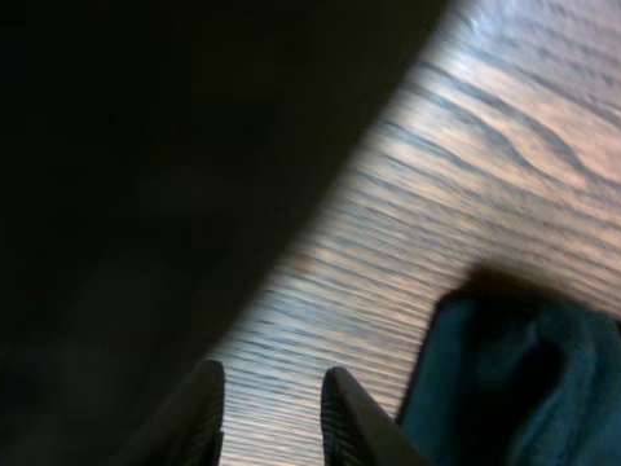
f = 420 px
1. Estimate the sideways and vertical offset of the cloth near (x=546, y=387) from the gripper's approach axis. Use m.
right by 0.085 meters; down by 0.028 meters
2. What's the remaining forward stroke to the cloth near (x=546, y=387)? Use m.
around 0.025 meters
